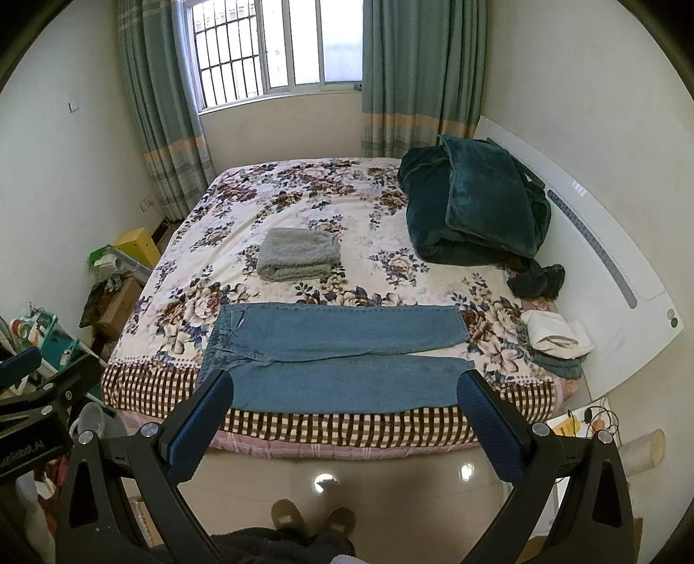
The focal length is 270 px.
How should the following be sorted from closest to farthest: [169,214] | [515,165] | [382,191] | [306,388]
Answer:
[306,388] → [515,165] → [382,191] → [169,214]

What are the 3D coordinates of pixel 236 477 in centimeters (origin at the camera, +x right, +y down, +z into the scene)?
(-48.2, 82.4, 93.1)

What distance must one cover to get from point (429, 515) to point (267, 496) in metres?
0.70

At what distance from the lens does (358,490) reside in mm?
907

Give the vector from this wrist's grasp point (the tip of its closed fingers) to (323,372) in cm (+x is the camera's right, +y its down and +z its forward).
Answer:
(-5.9, 19.1, 63.4)

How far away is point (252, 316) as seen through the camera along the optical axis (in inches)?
35.19

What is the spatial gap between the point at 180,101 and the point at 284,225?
1510mm

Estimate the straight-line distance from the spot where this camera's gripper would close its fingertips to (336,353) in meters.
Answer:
0.69

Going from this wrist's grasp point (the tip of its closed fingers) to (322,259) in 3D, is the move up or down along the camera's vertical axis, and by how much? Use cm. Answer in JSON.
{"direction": "up", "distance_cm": 16.4}

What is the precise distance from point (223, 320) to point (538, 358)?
1123 mm

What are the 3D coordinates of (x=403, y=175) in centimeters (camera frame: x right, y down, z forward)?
(31.5, -62.4, 128.5)

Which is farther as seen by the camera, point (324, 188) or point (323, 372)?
point (324, 188)

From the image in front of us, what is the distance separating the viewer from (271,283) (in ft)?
3.27

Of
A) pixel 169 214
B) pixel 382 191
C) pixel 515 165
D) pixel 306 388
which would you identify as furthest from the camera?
pixel 169 214

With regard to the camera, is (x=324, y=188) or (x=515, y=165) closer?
(x=515, y=165)

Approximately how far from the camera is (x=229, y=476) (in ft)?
3.05

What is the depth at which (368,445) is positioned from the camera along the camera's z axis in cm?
66.1

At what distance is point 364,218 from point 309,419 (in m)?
0.94

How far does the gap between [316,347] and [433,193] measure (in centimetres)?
77.4

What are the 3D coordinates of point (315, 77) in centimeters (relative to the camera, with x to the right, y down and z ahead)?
(-21.5, -167.2, 155.6)

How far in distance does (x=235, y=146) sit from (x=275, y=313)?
1721 mm

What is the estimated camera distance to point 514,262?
1034 millimetres

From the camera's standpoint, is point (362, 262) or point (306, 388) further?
point (362, 262)

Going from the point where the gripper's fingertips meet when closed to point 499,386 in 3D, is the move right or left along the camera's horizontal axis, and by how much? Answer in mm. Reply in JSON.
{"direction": "right", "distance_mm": 494}

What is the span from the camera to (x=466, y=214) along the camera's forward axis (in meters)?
0.88

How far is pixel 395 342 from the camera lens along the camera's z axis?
0.83m

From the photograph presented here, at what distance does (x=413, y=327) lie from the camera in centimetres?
86.6
